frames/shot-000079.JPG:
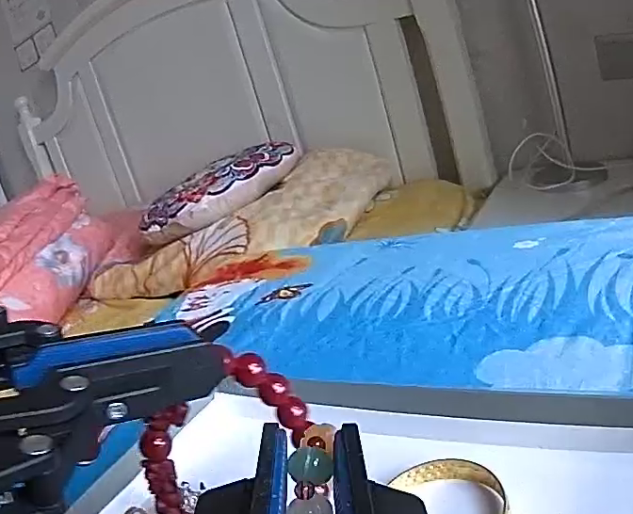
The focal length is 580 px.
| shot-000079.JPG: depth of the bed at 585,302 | 355mm |
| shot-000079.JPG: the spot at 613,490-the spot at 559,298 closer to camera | the spot at 613,490 |
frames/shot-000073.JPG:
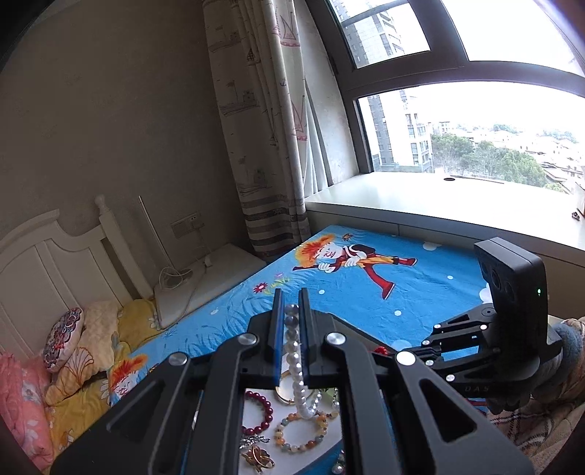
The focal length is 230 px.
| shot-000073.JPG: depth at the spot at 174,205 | 1056mm |
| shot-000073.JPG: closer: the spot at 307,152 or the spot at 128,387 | the spot at 128,387 |
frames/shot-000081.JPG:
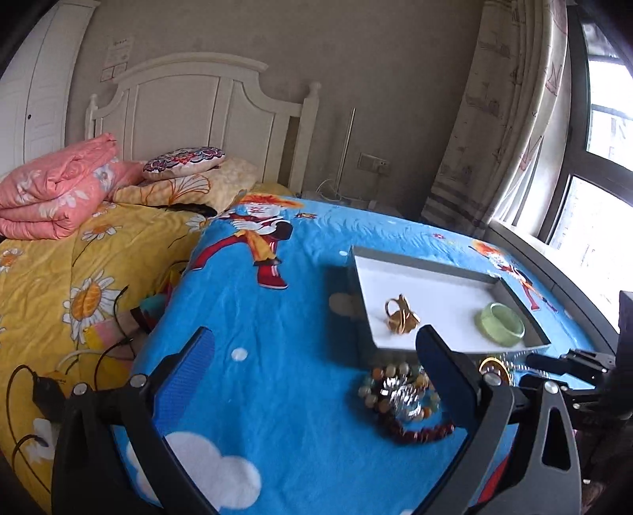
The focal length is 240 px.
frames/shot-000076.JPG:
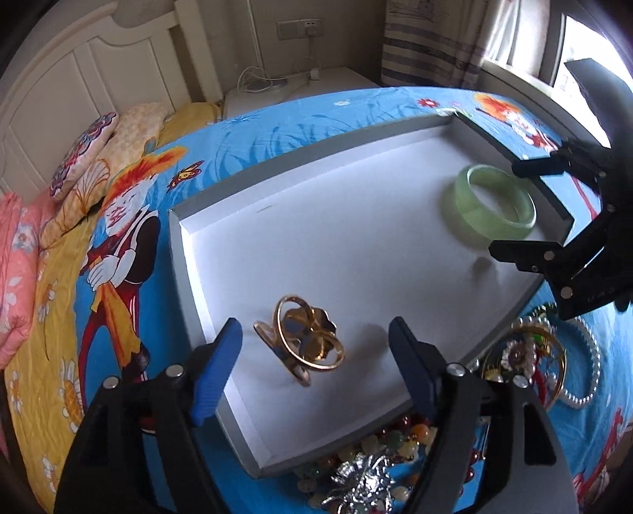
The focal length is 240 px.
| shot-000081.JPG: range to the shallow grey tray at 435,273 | 342mm |
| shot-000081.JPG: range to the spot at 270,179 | 1194mm |
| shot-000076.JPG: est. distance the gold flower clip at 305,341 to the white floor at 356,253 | 63mm |
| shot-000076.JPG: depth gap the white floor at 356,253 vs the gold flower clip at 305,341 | 29mm |
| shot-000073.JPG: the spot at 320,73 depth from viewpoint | 824mm |
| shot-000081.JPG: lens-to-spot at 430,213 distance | 1018mm |
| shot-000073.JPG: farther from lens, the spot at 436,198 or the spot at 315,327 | the spot at 436,198 |
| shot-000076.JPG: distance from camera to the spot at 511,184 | 159mm |
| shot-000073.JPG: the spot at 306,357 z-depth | 76mm |
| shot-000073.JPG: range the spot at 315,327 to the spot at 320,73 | 1096mm |
